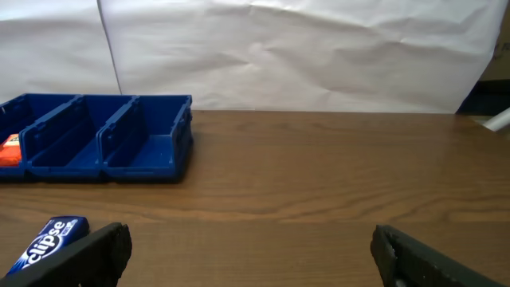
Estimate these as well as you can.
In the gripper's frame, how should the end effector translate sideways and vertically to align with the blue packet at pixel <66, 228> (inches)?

left: 7.9 inches / down: 5.2 inches

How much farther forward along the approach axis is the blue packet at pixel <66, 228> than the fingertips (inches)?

~4.9 inches

